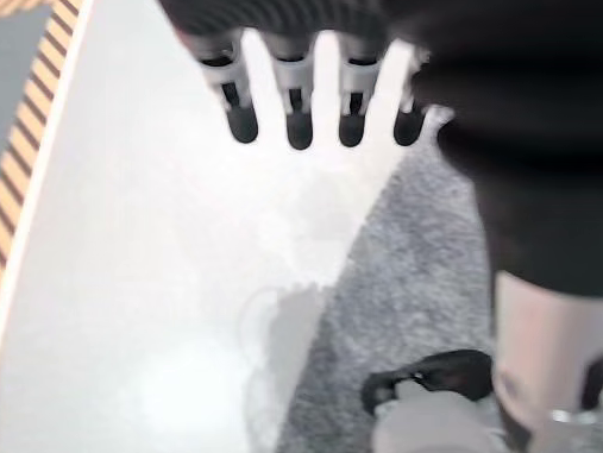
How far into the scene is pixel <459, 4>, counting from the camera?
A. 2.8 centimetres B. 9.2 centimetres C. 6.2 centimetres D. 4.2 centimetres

D

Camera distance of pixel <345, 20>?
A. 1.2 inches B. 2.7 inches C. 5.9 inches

B

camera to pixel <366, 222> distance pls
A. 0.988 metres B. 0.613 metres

B

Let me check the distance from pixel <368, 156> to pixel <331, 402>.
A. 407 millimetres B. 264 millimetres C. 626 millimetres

A

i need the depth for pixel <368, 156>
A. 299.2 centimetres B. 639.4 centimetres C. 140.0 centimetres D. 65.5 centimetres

D

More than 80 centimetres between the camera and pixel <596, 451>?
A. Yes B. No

B

